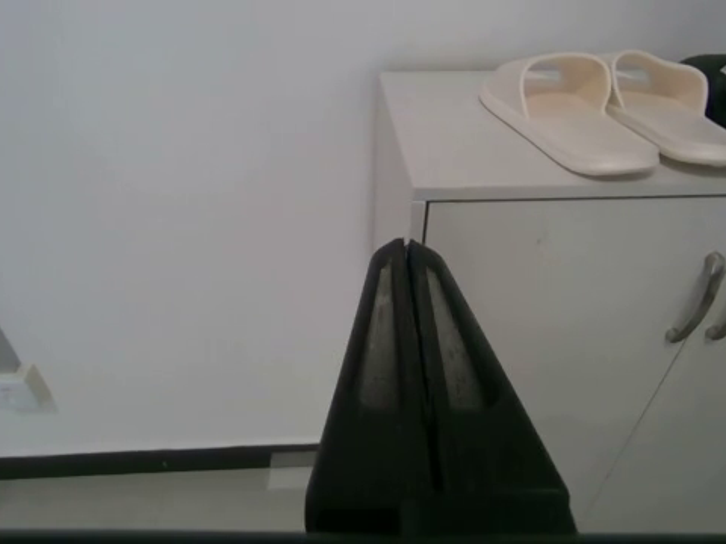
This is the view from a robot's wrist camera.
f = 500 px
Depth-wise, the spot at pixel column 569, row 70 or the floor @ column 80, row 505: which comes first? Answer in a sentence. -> Between the spot at pixel column 569, row 70 and the floor @ column 80, row 505, the one that comes first in depth is the spot at pixel column 569, row 70.
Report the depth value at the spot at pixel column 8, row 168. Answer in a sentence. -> The spot at pixel column 8, row 168 lies at roughly 51.4 centimetres from the camera.
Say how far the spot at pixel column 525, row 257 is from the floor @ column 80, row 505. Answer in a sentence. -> From the spot at pixel column 525, row 257 to the floor @ column 80, row 505 it is 83.0 centimetres.
